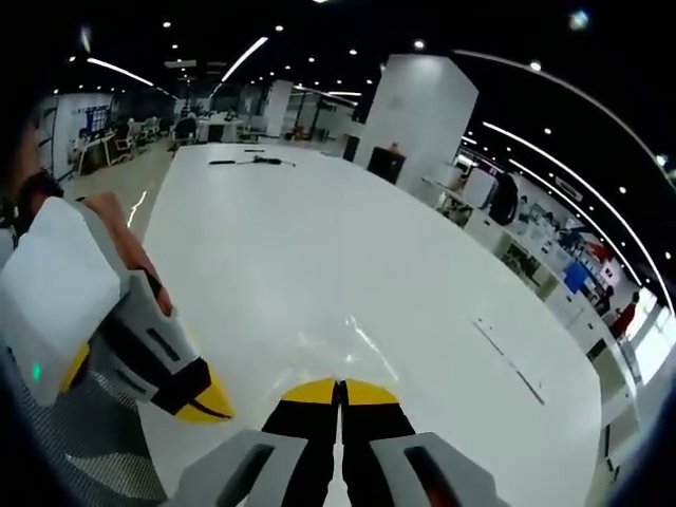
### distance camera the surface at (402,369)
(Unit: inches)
11 in

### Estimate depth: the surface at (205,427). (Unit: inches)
6 in

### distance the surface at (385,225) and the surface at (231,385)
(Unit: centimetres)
59 cm

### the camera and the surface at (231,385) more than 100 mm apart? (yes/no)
yes

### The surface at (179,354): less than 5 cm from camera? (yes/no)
no

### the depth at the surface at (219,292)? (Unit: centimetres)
29 cm

